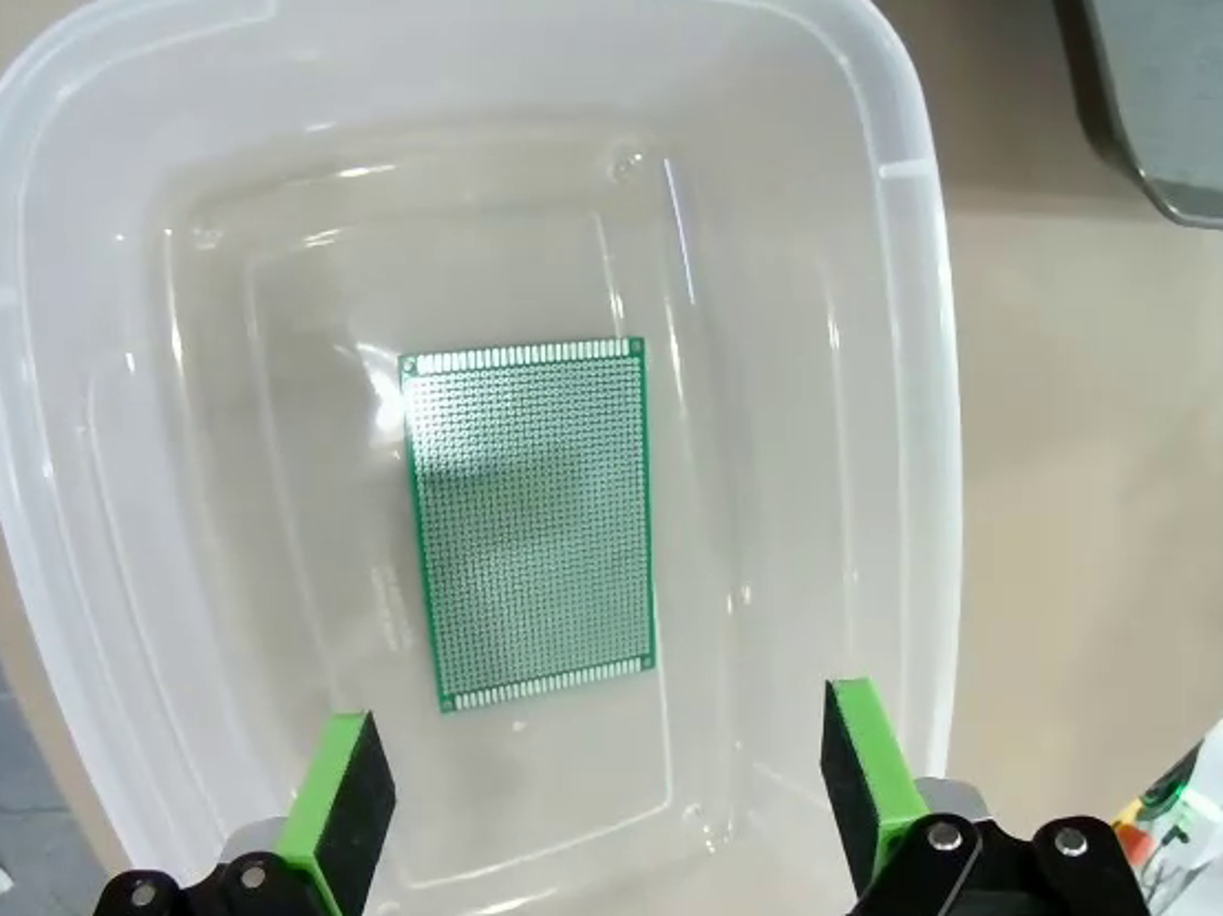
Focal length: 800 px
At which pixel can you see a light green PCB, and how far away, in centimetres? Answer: (530, 528), 27cm
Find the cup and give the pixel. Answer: not in this picture
